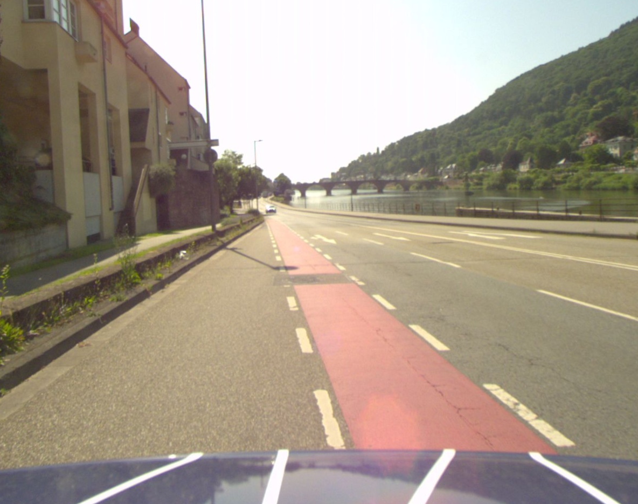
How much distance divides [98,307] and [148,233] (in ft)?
54.5

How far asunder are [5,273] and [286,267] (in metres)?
6.52

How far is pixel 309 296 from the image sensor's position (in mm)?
8663

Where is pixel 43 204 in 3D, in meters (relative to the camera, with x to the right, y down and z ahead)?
(-8.36, -1.42, 14.13)

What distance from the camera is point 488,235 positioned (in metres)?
21.3

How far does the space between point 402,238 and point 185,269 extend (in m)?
10.9

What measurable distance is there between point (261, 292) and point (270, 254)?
6289mm

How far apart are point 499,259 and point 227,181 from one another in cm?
4903

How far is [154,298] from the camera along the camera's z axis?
870 cm

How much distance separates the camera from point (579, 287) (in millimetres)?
9099

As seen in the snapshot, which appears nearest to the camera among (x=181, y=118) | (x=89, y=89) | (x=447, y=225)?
(x=89, y=89)

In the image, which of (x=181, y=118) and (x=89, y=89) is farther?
(x=181, y=118)

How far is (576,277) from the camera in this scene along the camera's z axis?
1017 centimetres

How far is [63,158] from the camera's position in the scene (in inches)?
569

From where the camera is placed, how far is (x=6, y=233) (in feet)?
34.8

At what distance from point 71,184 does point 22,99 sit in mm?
5641

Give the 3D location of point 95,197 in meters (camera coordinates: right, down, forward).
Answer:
(-8.43, -2.06, 17.65)

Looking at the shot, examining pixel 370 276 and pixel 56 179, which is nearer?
pixel 370 276

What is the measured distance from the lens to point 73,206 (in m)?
15.3

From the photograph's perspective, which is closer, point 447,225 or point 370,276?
point 370,276

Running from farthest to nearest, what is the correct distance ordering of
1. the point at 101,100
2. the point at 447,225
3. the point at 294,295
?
the point at 447,225 → the point at 101,100 → the point at 294,295

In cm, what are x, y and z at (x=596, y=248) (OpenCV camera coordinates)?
(814, -17, 1526)

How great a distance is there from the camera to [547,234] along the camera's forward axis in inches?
843
